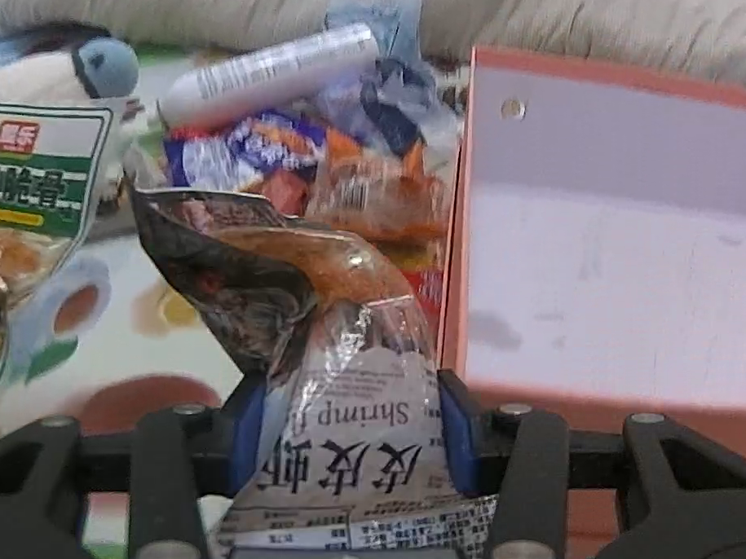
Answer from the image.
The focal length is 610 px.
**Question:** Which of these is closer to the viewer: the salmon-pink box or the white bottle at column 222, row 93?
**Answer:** The closer one is the salmon-pink box.

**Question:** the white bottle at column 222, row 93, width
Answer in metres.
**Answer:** 0.056m or so.

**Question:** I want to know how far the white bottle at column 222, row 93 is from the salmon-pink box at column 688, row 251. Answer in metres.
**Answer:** It's about 0.427m.

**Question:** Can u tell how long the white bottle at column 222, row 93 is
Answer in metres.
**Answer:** Roughly 0.218m at its longest.

